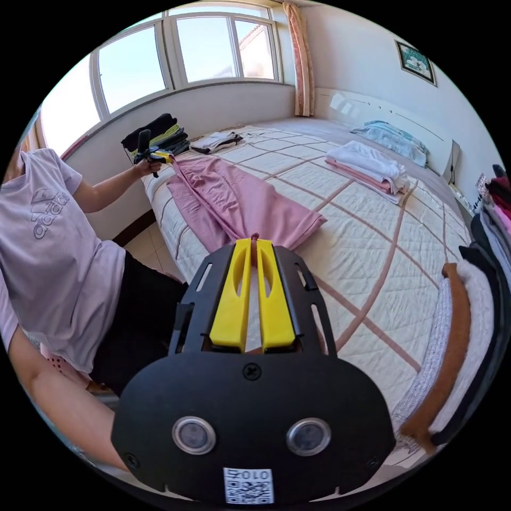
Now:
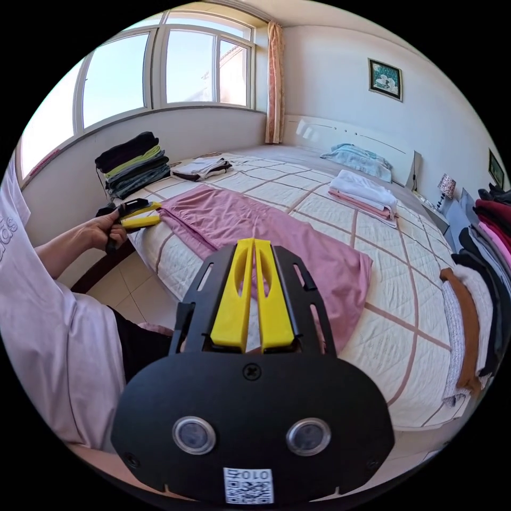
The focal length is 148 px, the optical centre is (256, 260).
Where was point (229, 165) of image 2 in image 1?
[240, 138]
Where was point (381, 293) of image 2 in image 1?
[324, 259]
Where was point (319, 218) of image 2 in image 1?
[297, 184]
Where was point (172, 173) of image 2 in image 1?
[191, 148]
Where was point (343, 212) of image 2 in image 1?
[331, 180]
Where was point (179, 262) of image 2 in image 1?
[170, 218]
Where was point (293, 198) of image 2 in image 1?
[281, 166]
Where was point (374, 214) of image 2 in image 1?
[373, 186]
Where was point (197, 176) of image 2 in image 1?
[208, 150]
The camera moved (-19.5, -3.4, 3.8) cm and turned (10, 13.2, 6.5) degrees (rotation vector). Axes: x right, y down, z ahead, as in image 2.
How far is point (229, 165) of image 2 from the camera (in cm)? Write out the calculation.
In image 1: (240, 138)
Lens distortion: too large to triangulate
Estimated depth ≈ 76.3 cm
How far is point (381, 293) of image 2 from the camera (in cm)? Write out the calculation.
In image 1: (324, 259)
Lens distortion: too large to triangulate
Estimated depth ≈ 23.9 cm
